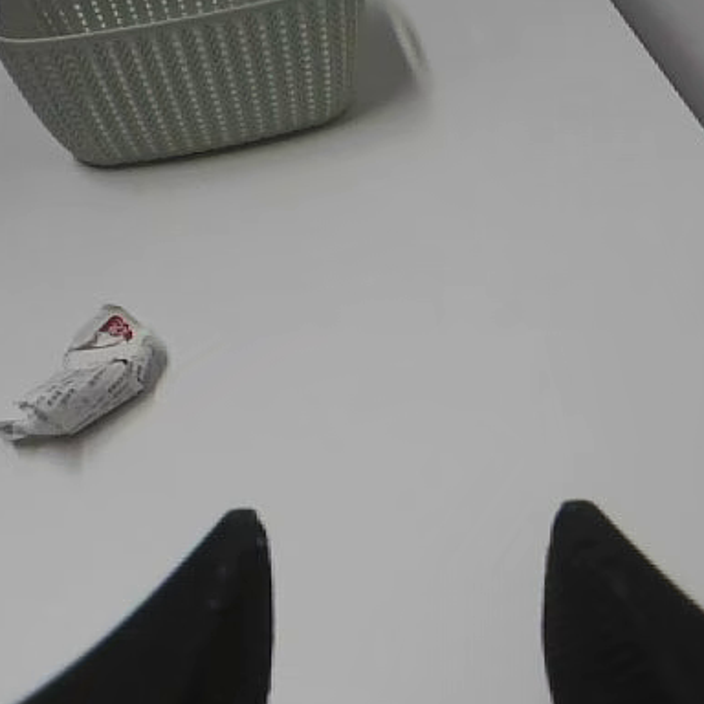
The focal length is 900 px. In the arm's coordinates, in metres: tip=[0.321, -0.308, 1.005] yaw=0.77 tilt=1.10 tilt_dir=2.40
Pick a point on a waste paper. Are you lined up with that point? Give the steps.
Waste paper: pixel (77, 378)
Going straight down, the gripper lands: below the picture
Offset right in the picture ~ -0.157 m
Offset up in the picture ~ 0.189 m
Picture right, in the arm's axes = (cos(yaw), sin(yaw)) = (cos(0.77), sin(0.77)) = (0.718, 0.696)
Picture up, in the arm's axes = (-sin(yaw), cos(yaw)) = (-0.696, 0.718)
Move = offset right * picture right + offset up * picture up = -0.157 * (0.718, 0.696) + 0.189 * (-0.696, 0.718) = (-0.244, 0.026) m
Goal = tip + move = (0.321, -0.308) + (-0.244, 0.026) = (0.077, -0.282) m
Distance to move = sqrt((-0.244)**2 + 0.026**2) = 0.245 m
Lined up (within 0.02 m)? 0.245 >= 0.02, so no
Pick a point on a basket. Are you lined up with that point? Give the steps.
Basket: pixel (178, 66)
Going straight down, the gripper lands: below the picture
Offset right in the picture ~ -0.125 m
Offset up in the picture ~ 0.352 m
Picture right, in the arm's axes = (cos(yaw), sin(yaw)) = (cos(0.77), sin(0.77)) = (0.718, 0.696)
Picture up, in the arm's axes = (-sin(yaw), cos(yaw)) = (-0.696, 0.718)
Move = offset right * picture right + offset up * picture up = -0.125 * (0.718, 0.696) + 0.352 * (-0.696, 0.718) = (-0.335, 0.166) m
Goal = tip + move = (0.321, -0.308) + (-0.335, 0.166) = (-0.014, -0.142) m
Distance to move = sqrt((-0.335)**2 + 0.166**2) = 0.374 m
Lined up (within 0.02 m)? 0.374 >= 0.02, so no
